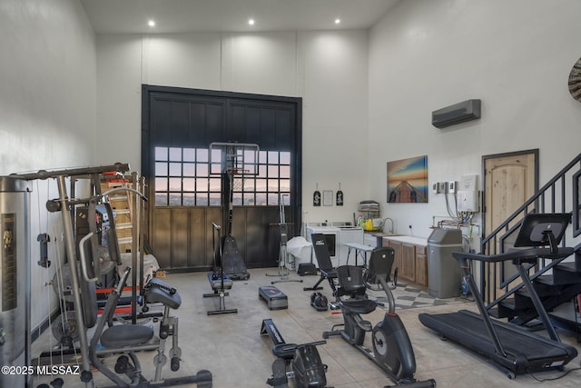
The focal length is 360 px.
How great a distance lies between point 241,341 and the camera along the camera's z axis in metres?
4.13

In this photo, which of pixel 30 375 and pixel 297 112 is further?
pixel 297 112

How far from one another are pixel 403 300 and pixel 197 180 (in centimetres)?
499

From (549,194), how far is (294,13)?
583 centimetres

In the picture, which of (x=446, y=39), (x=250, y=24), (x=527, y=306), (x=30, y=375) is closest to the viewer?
(x=30, y=375)

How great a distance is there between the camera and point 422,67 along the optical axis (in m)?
7.27

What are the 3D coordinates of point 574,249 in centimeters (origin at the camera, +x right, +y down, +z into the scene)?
(290, 57, 371)

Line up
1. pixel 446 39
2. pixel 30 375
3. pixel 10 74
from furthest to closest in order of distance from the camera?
1. pixel 446 39
2. pixel 10 74
3. pixel 30 375

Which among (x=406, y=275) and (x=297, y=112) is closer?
(x=406, y=275)

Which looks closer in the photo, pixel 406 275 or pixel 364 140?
pixel 406 275

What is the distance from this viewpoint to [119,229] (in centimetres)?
633

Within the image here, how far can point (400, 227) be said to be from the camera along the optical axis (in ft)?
26.0

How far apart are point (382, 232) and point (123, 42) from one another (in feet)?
23.0

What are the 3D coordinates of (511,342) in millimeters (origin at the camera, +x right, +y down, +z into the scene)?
(2220, 1486, 3639)

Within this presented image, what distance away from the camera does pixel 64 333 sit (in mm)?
3674

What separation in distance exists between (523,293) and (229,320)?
3.71 metres

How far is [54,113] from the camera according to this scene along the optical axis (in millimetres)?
4828

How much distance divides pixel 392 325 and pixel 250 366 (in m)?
1.42

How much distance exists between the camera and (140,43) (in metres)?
7.78

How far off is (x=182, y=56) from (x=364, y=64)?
4403mm

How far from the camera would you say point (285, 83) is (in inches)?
343

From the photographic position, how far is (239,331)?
4.44 meters

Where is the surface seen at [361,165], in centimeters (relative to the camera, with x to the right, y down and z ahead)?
(180, -71, 916)
